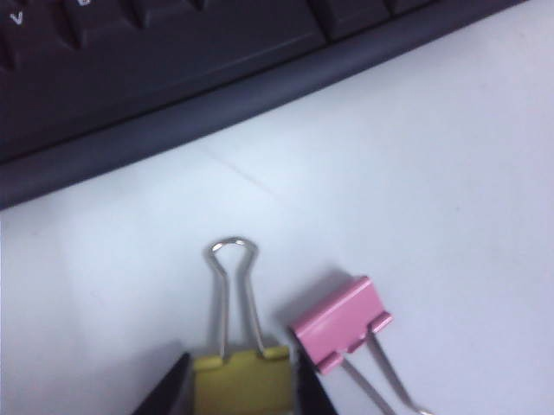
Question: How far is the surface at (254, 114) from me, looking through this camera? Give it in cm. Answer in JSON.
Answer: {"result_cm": 11.5}

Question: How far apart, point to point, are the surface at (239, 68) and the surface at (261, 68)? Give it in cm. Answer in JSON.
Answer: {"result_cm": 0.6}

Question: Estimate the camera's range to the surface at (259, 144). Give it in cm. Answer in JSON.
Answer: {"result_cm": 12.1}

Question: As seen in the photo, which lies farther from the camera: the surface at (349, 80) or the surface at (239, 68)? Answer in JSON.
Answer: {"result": "surface at (349, 80)"}

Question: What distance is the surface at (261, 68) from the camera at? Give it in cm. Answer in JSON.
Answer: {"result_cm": 10.8}

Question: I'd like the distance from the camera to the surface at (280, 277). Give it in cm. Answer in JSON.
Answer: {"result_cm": 11.0}

